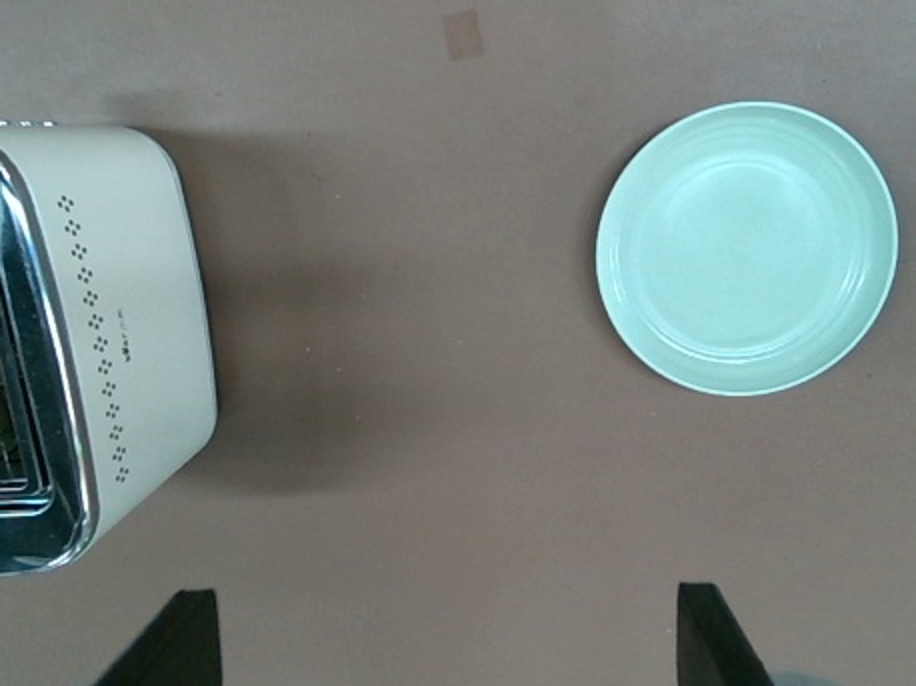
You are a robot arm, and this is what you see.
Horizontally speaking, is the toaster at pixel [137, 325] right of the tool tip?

No

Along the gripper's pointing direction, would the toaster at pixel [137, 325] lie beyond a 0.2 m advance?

Yes

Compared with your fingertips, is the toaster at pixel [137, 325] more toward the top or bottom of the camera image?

Top

